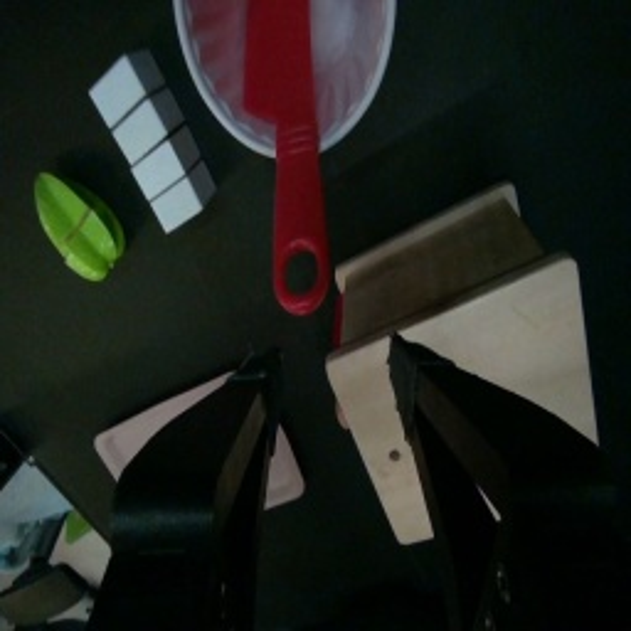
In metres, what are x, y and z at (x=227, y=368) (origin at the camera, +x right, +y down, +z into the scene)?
(-0.091, 0.041, 0.405)

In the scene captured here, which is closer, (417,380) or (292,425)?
(417,380)

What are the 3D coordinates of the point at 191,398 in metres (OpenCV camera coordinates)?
(-0.132, 0.065, 0.413)

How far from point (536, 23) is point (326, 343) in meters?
0.252

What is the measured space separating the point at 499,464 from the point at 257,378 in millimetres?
68

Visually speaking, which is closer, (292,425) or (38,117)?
(38,117)

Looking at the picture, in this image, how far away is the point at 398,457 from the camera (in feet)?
0.906

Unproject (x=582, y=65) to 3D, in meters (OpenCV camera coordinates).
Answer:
(0.191, -0.134, 0.273)

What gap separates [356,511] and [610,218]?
33.5 cm

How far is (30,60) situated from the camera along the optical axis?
316 mm

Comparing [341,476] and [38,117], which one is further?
[341,476]

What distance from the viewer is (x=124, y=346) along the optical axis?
16.25 inches

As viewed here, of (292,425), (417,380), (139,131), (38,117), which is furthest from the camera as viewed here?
(292,425)

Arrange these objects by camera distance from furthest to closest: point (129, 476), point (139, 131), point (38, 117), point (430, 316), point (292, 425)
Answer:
point (292, 425), point (38, 117), point (139, 131), point (430, 316), point (129, 476)

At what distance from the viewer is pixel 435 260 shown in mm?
287

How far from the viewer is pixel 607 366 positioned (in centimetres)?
35.2

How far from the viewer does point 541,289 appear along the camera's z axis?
21.7 centimetres

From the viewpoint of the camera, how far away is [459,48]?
27.9cm

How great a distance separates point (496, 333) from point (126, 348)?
36.1 centimetres

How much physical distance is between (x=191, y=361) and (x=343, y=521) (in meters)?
0.232

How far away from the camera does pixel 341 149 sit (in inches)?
12.43

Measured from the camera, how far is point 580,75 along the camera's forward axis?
0.275 meters

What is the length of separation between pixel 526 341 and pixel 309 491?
299 mm
